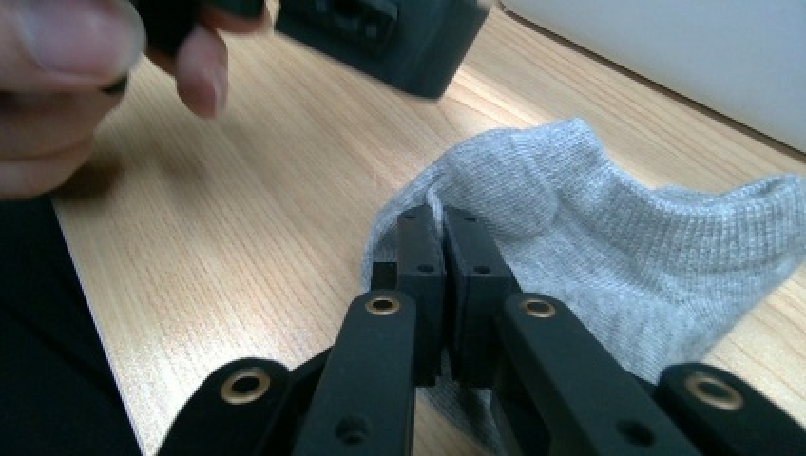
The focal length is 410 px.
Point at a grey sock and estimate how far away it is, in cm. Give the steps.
Pixel: (609, 257)
Edge pixels: (395, 194), (773, 291)
Span in the image = √((773 − 395)² + (291 − 194)²) = 390 px
Real span ≈ 9.5 cm
Depth = focal length × real span / span in the image = 410 × 9.5 / 390 = 10.0 cm
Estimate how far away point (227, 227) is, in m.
0.136
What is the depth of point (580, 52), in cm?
18.0
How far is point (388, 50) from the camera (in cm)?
8.9
